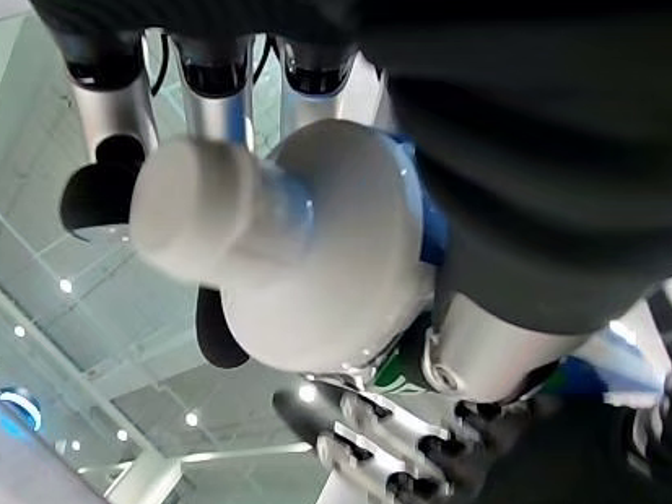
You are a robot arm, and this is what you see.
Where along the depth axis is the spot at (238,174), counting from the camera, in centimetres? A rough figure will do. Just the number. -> 10
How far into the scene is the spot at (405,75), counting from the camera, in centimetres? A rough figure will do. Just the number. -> 6
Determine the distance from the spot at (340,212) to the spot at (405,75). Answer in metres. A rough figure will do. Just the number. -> 0.06
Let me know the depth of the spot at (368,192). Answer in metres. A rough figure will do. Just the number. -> 0.12
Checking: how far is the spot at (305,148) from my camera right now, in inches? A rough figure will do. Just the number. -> 5
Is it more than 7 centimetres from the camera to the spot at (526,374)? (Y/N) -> Y
